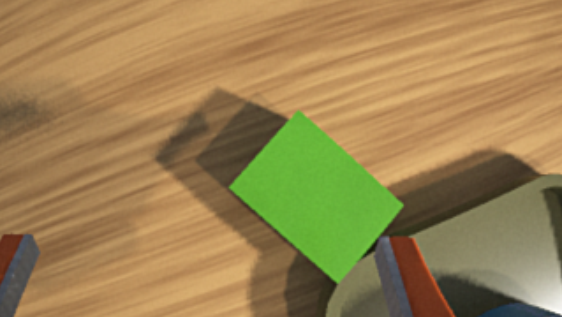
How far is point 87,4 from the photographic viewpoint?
0.165 metres

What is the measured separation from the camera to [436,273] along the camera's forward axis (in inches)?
6.38

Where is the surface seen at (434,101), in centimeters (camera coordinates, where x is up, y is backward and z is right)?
(2.5, -17.3, 6.6)

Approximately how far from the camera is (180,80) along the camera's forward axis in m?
0.165

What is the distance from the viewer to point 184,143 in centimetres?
16.2

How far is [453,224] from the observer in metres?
0.150

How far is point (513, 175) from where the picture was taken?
0.568 feet

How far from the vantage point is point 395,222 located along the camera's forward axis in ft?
0.544

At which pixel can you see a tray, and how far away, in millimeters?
[474, 280], 163 millimeters

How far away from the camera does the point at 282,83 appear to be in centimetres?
16.8

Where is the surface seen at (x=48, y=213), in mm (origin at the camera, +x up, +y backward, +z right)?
(-22, -154, -95)

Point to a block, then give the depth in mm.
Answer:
[317,196], 145 mm
